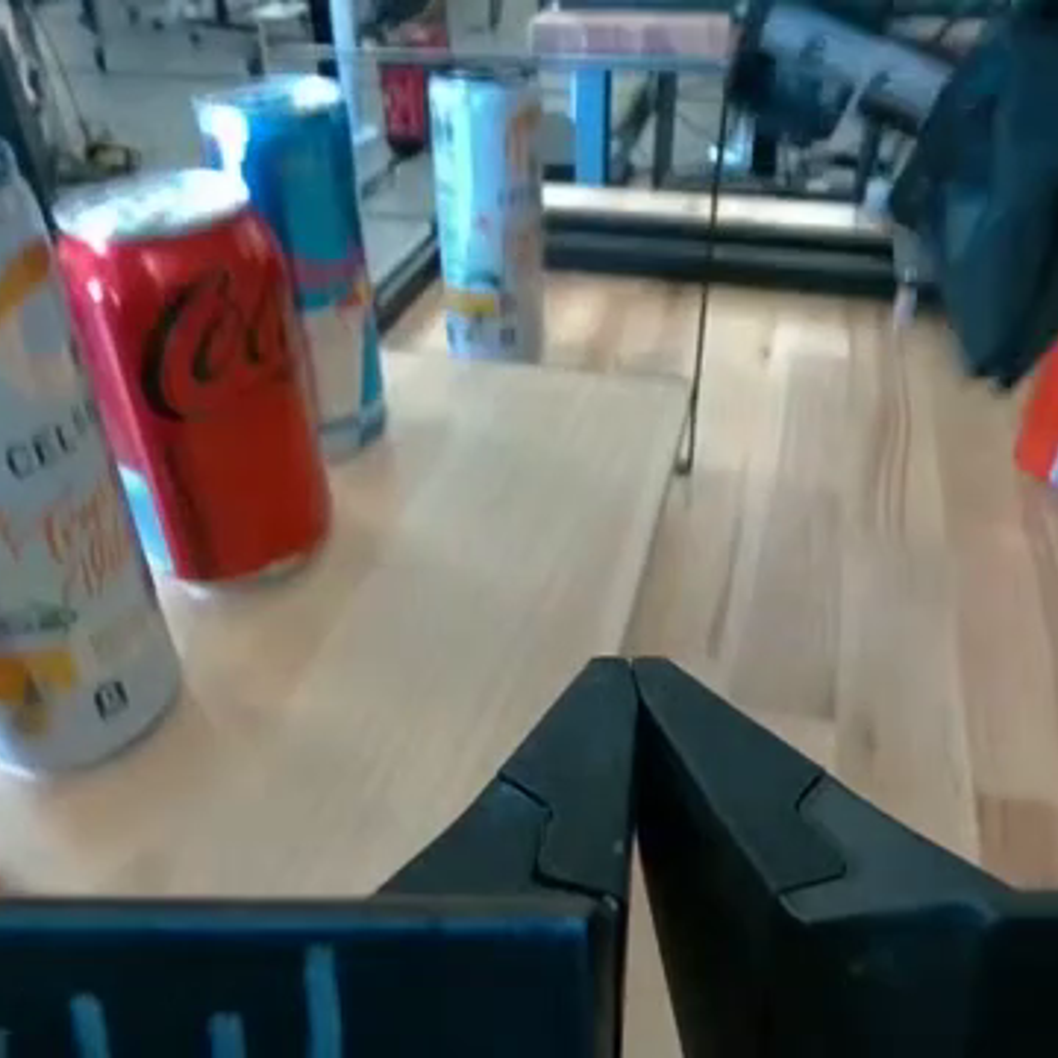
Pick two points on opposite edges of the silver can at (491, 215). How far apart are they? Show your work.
Real span ≈ 5.4 cm
Opposite edges: (438, 217), (538, 215)
Span in pixels = √((538 - 438)² + (217 - 215)²) = 100 px
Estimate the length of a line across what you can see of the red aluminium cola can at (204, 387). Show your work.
Real span ≈ 12.6 cm
Opposite edges: (149, 175), (254, 573)
Span in pixels = √((254 - 149)² + (573 - 175)²) = 412 px
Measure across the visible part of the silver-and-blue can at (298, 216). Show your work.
Real span ≈ 13.7 cm
Opposite edges: (262, 83), (361, 446)
Span in pixels = √((361 - 262)² + (446 - 83)²) = 376 px
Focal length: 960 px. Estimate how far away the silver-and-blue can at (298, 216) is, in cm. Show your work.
Depth = focal length · real span / span in pixels = 960 · 13.7 / 376 = 35.0 cm
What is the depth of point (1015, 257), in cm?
20.4
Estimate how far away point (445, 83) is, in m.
0.471
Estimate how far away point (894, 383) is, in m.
0.532
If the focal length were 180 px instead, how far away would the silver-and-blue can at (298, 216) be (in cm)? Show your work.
Depth = focal length · real span / span in pixels = 180 · 13.7 / 376 = 6.6 cm
